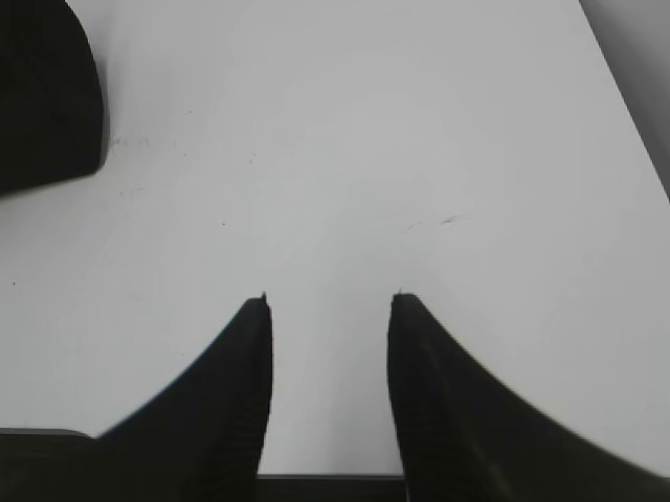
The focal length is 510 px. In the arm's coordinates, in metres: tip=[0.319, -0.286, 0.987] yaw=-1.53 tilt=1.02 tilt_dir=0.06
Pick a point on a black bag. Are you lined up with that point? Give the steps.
Black bag: pixel (49, 84)
Where the gripper would land if lowered vertically: (336, 483)
Offset right in the image ≈ -0.195 m
Offset up in the image ≈ 0.243 m
Image right, in the arm's axes = (cos(yaw), sin(yaw)) = (cos(-1.53), sin(-1.53)) = (0.041, -0.999)
Image up, in the arm's axes = (-sin(yaw), cos(yaw)) = (0.999, 0.041)
Move = offset right × image right + offset up × image up = -0.195 × (0.041, -0.999) + 0.243 × (0.999, 0.041) = (0.235, 0.205) m
Goal = tip + move = (0.319, -0.286) + (0.235, 0.205) = (0.554, -0.081) m
Distance to move = √(0.235² + 0.205²) = 0.312 m
Lined up (within 0.02 m)? 0.312 ≥ 0.02, so no
